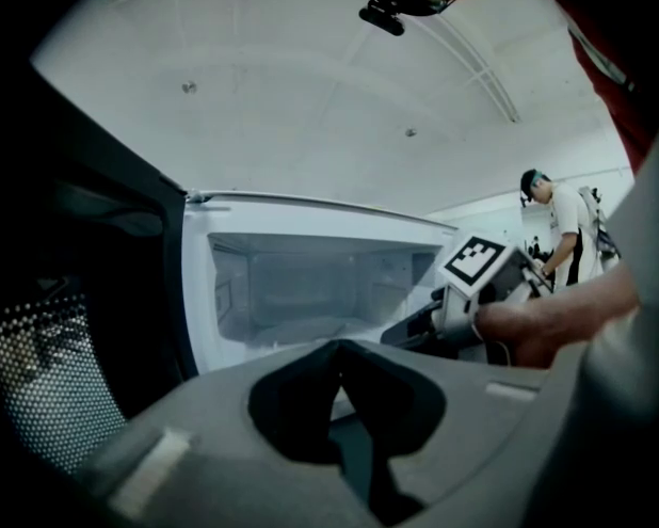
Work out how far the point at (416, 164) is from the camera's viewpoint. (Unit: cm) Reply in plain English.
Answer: Close to 328 centimeters.
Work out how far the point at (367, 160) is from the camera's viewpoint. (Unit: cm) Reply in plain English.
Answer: Close to 337 centimeters.
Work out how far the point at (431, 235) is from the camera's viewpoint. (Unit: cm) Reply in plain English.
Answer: Close to 20 centimeters.
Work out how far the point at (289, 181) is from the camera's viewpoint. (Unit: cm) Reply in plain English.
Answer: Close to 401 centimeters.
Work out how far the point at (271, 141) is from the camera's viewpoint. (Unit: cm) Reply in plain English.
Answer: Close to 268 centimeters.
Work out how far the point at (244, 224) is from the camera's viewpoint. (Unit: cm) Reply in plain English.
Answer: Close to 12 centimeters.
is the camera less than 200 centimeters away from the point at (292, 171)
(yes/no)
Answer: No
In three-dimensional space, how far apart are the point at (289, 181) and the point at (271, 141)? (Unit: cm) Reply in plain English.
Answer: 135 centimeters
